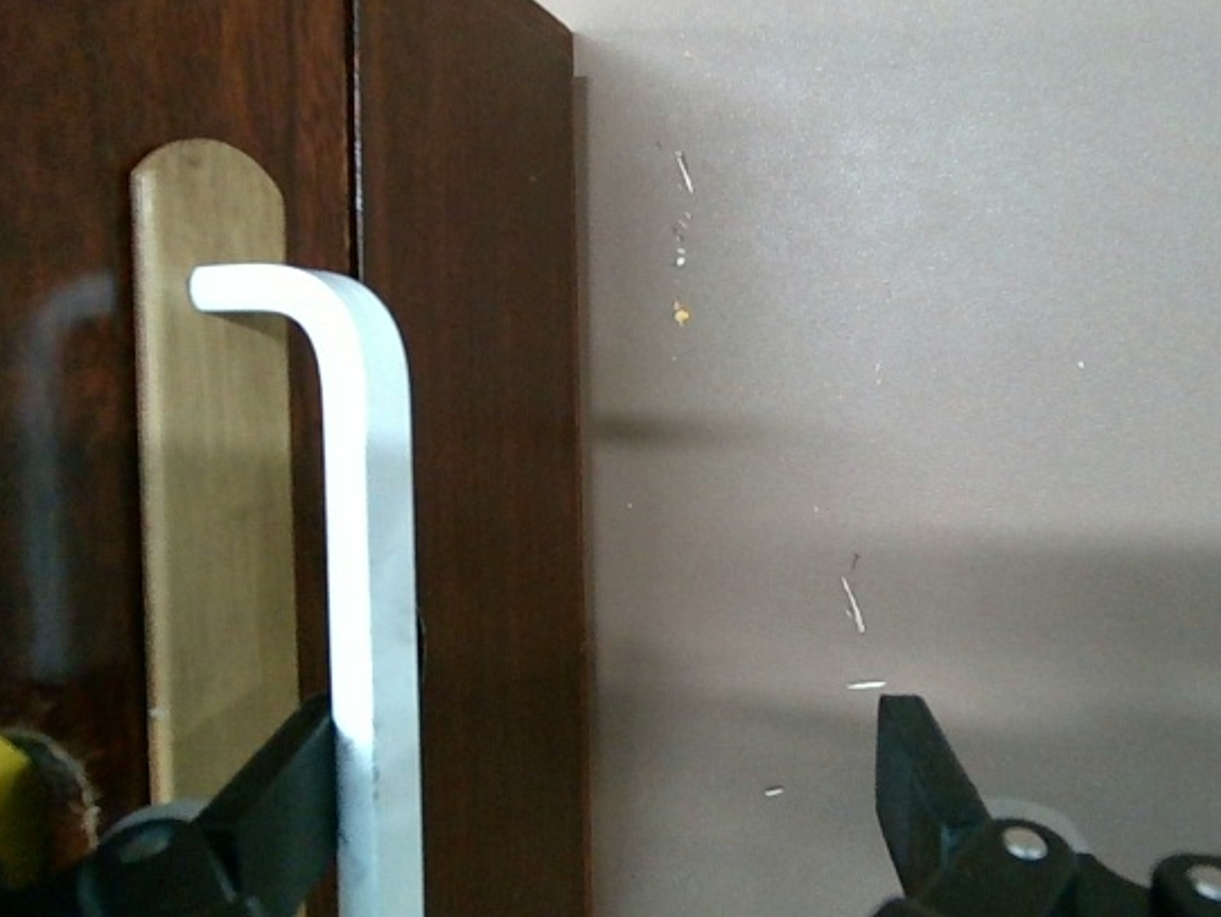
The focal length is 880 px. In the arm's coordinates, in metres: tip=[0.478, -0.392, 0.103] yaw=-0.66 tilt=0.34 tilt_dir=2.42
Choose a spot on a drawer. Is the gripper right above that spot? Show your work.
Drawer: pixel (84, 102)
Where the gripper would land: (767, 560)
Gap right in the picture ≈ -0.061 m
Gap up in the picture ≈ 0.107 m
Picture right, in the arm's axes = (cos(yaw), sin(yaw)) = (cos(-0.66), sin(-0.66)) = (0.790, -0.613)
Picture up, in the arm's axes = (-sin(yaw), cos(yaw)) = (0.613, 0.790)
Move = gap right × picture right + gap up × picture up = -0.061 × (0.790, -0.613) + 0.107 × (0.613, 0.790) = (0.017, 0.122) m
Goal = tip + move = (0.478, -0.392) + (0.017, 0.122) = (0.495, -0.270) m
Length of the move = √(0.017² + 0.122²) = 0.123 m
Lined up (within 0.02 m)? 0.123 ≥ 0.02, so no
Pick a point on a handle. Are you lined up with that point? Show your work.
Handle: pixel (366, 577)
Where the gripper would land: (767, 560)
Gap right in the picture ≈ -0.025 m
Gap up in the picture ≈ 0.035 m
Picture right, in the arm's axes = (cos(yaw), sin(yaw)) = (cos(-0.66), sin(-0.66)) = (0.790, -0.613)
Picture up, in the arm's axes = (-sin(yaw), cos(yaw)) = (0.613, 0.790)
Move = gap right × picture right + gap up × picture up = -0.025 × (0.790, -0.613) + 0.035 × (0.613, 0.790) = (0.002, 0.043) m
Goal = tip + move = (0.478, -0.392) + (0.002, 0.043) = (0.480, -0.349) m
Length of the move = √(0.002² + 0.043²) = 0.043 m
Lined up (within 0.02 m)? 0.043 ≥ 0.02, so no
